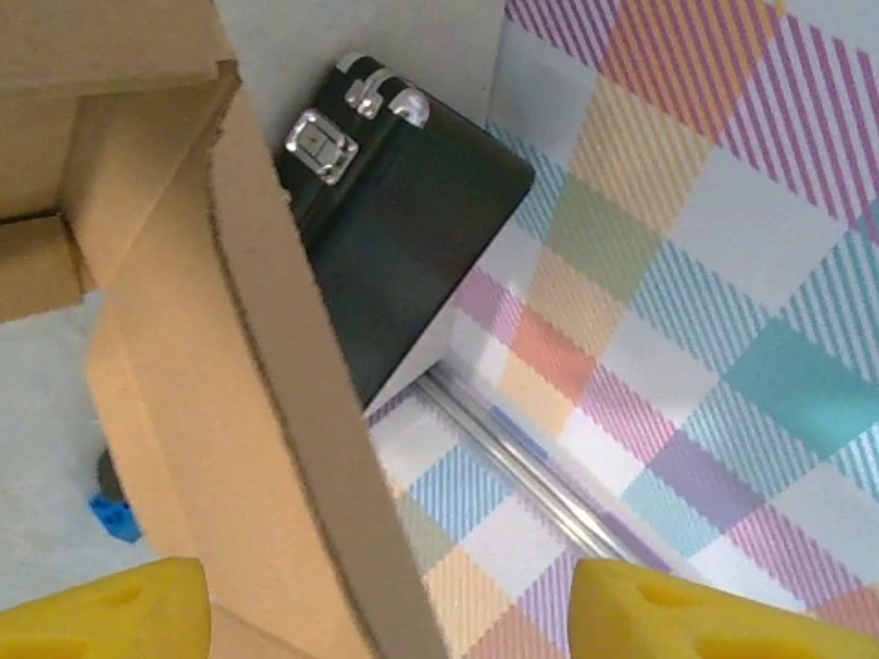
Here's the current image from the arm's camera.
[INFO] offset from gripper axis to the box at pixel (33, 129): left by 11.3 centimeters, then up by 2.8 centimeters
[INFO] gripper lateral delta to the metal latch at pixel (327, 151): left by 3.0 centimeters
